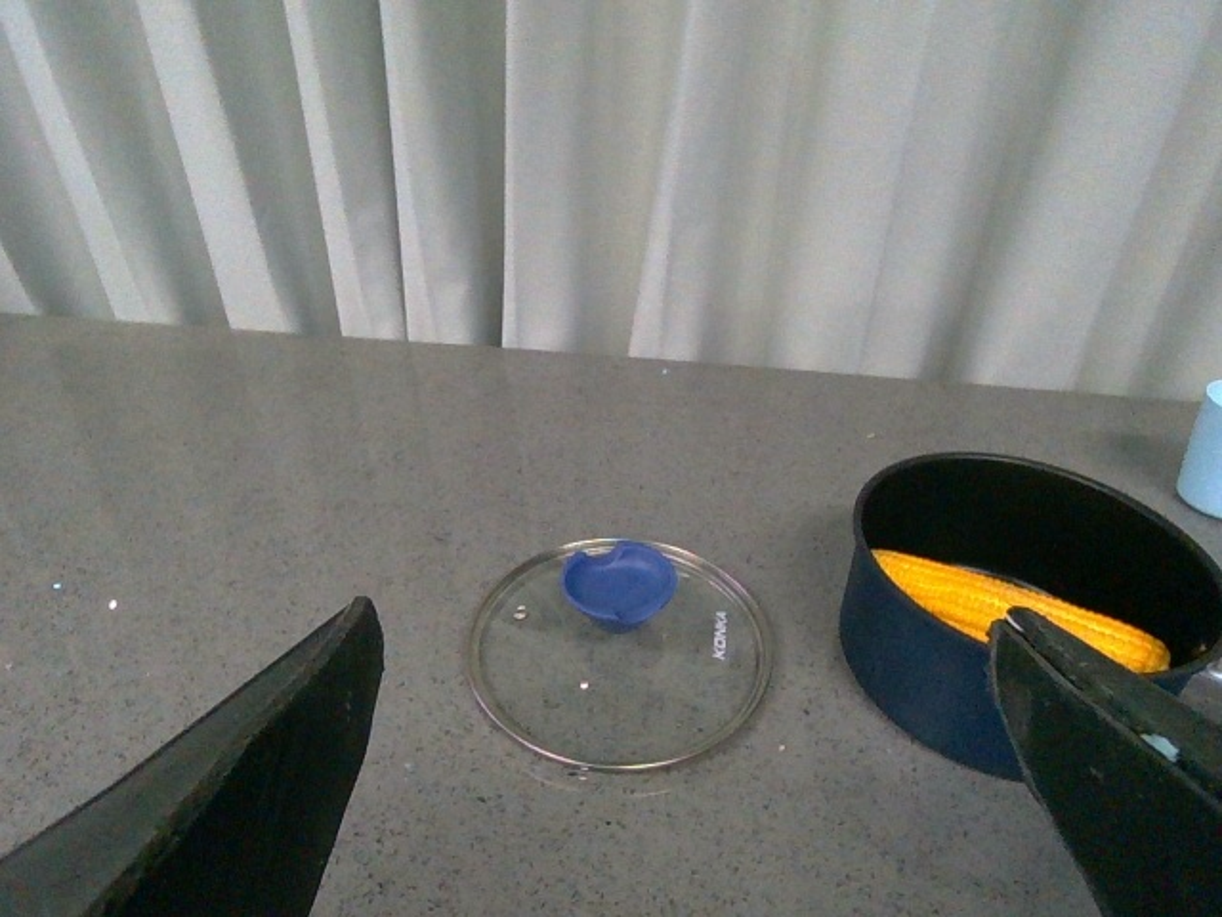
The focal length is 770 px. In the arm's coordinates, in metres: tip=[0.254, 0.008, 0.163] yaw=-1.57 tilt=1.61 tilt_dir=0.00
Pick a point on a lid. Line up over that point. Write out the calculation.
Lid: pixel (619, 652)
Spot straight below the gripper: below the picture
Gap right in the picture ≈ 0.003 m
Gap up in the picture ≈ 0.247 m
Picture right, in the arm's axes = (cos(yaw), sin(yaw)) = (cos(-1.57), sin(-1.57)) = (0.001, -1.000)
Picture up, in the arm's axes = (-sin(yaw), cos(yaw)) = (1.000, 0.001)
Move = gap right × picture right + gap up × picture up = 0.003 × (0.001, -1.000) + 0.247 × (1.000, 0.001) = (0.247, -0.003) m
Goal = tip + move = (0.254, 0.008) + (0.247, -0.003) = (0.501, 0.005) m
Length of the move = √(0.247² + (-0.003)²) = 0.247 m
Already lined up (within 0.02 m)? 0.247 ≥ 0.02, so no
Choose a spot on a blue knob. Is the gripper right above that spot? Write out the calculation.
Blue knob: pixel (615, 583)
Spot straight below the gripper: below the picture
Gap right in the picture ≈ 0.000 m
Gap up in the picture ≈ 0.245 m
Picture right, in the arm's axes = (cos(yaw), sin(yaw)) = (cos(-1.57), sin(-1.57)) = (0.001, -1.000)
Picture up, in the arm's axes = (-sin(yaw), cos(yaw)) = (1.000, 0.001)
Move = gap right × picture right + gap up × picture up = 0.000 × (0.001, -1.000) + 0.245 × (1.000, 0.001) = (0.245, 0.000) m
Goal = tip + move = (0.254, 0.008) + (0.245, 0.000) = (0.499, 0.008) m
Length of the move = √(0.245² + 0.000²) = 0.245 m
Lined up (within 0.02 m)? 0.245 ≥ 0.02, so no
